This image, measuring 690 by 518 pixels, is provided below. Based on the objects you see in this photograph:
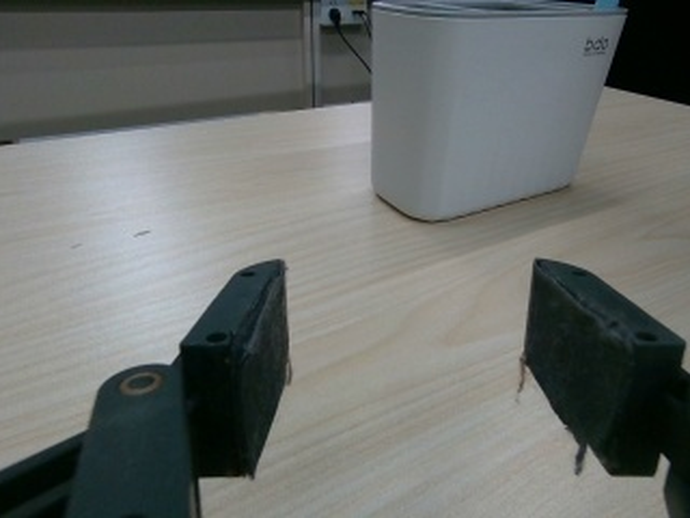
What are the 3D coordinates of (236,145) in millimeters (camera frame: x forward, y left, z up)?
(386, 88, 92)

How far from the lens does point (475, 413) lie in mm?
161

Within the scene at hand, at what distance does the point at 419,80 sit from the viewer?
236 mm

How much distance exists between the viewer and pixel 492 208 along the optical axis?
29.7cm

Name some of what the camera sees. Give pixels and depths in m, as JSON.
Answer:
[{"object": "table", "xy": [76, 268], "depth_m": 0.233}]

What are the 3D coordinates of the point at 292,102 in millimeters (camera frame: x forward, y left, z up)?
(1616, 179, 536)

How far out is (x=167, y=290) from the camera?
0.722 feet

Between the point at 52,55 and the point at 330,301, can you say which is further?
the point at 52,55

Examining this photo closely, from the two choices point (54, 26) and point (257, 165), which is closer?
point (257, 165)

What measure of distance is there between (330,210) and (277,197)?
3.9 centimetres

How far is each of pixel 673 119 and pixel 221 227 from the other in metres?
0.508

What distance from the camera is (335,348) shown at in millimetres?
188

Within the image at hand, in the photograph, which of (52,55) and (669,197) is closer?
(669,197)

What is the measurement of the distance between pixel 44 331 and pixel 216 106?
1.421m

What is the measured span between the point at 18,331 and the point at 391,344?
0.494ft

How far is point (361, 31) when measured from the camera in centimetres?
160.0

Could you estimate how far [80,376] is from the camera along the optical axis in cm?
17.4

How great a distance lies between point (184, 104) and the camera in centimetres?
144.1
